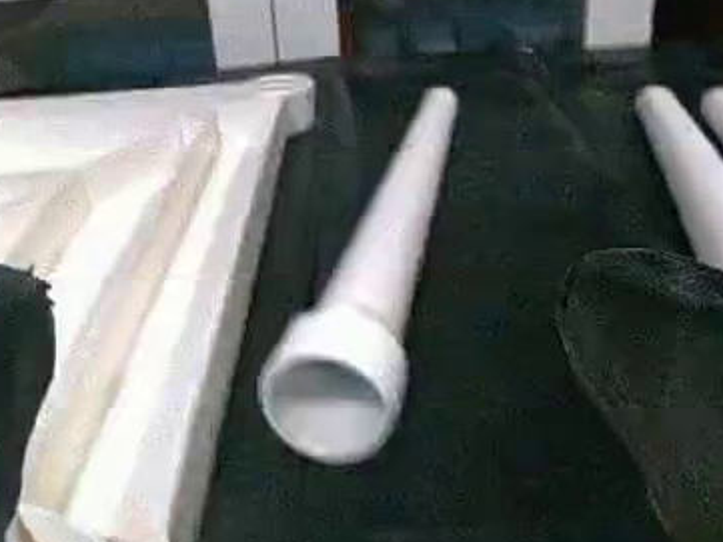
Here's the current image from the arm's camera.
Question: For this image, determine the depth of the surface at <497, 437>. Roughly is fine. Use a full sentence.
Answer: The camera is separated from the surface at <497, 437> by 0.33 m.

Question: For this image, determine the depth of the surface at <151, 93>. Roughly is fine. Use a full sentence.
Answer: The camera is separated from the surface at <151, 93> by 0.68 m.

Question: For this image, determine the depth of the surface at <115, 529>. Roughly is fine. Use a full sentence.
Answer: The camera is separated from the surface at <115, 529> by 0.25 m.

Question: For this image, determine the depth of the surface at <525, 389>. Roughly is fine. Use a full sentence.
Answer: The camera is separated from the surface at <525, 389> by 0.35 m.

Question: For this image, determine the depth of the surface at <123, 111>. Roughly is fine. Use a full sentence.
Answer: The camera is separated from the surface at <123, 111> by 0.67 m.

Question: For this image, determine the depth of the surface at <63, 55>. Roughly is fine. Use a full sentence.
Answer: The camera is separated from the surface at <63, 55> by 0.87 m.

